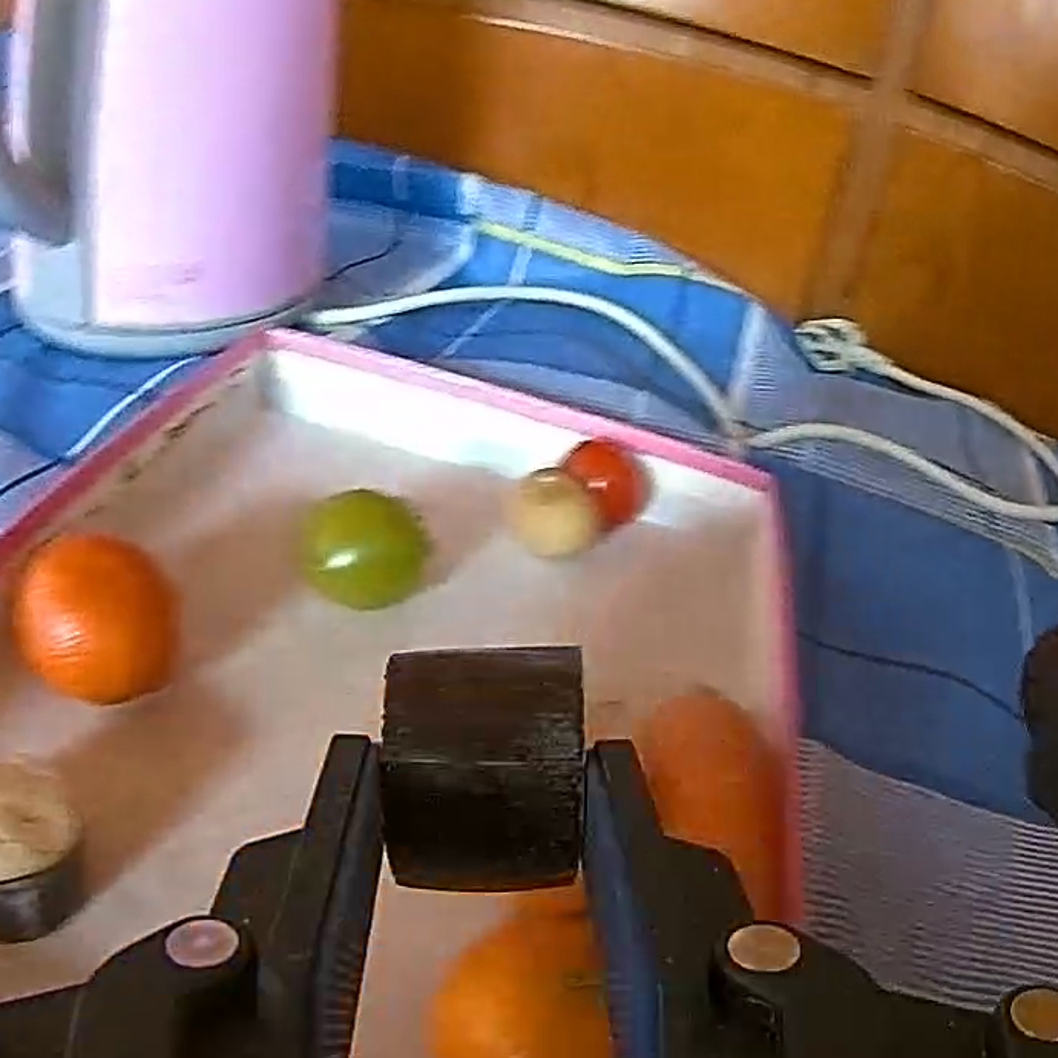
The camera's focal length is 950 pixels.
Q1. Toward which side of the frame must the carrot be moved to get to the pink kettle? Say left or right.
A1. left

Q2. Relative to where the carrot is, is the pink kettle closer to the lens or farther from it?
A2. farther

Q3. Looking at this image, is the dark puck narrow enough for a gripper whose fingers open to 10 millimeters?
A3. no

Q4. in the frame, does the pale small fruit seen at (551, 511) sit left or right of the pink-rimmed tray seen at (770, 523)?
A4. left

